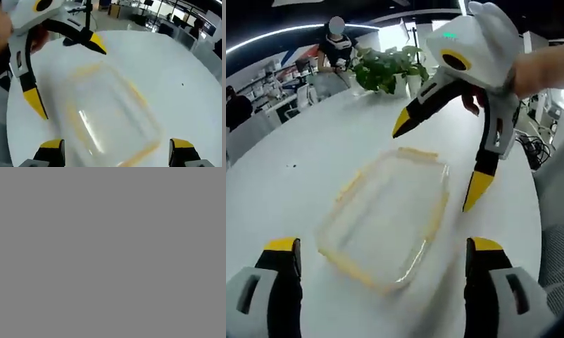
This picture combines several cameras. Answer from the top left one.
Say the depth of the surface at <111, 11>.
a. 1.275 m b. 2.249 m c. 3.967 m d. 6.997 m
c
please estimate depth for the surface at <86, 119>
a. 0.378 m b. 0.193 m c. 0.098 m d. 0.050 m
b
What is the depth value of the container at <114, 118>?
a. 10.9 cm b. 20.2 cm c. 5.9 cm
b
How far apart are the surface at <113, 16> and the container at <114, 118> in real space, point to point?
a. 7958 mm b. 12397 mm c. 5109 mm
c
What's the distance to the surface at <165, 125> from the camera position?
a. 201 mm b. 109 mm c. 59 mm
a
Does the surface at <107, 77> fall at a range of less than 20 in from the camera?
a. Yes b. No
a
